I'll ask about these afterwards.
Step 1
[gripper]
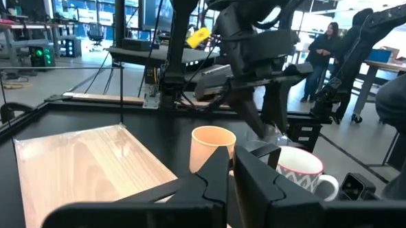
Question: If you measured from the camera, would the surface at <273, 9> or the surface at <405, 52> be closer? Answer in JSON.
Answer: {"answer": "surface at <273, 9>"}

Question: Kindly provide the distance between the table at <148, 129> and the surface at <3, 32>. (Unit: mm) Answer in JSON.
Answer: {"answer_mm": 4947}

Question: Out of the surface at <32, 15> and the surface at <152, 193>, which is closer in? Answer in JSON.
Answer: {"answer": "surface at <152, 193>"}

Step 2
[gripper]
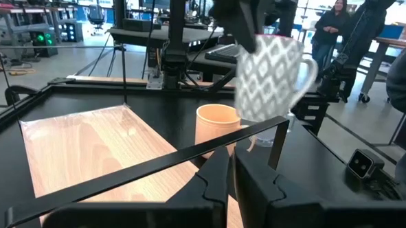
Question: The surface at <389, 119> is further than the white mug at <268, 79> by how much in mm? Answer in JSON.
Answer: {"answer_mm": 2981}

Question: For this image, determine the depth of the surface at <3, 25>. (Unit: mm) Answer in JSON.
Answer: {"answer_mm": 3958}

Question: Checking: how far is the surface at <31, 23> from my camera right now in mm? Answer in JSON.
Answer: {"answer_mm": 4462}

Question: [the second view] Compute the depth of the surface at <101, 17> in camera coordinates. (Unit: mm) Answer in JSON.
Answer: {"answer_mm": 4851}

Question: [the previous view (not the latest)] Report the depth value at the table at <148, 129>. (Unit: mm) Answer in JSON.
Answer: {"answer_mm": 640}

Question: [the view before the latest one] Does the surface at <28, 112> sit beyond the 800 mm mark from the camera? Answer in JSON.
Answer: {"answer": false}

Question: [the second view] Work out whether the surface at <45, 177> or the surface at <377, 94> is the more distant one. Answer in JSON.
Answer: {"answer": "surface at <377, 94>"}

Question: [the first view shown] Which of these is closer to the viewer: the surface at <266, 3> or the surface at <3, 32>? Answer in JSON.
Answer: {"answer": "surface at <266, 3>"}

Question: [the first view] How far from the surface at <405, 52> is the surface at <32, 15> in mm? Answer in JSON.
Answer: {"answer_mm": 6823}

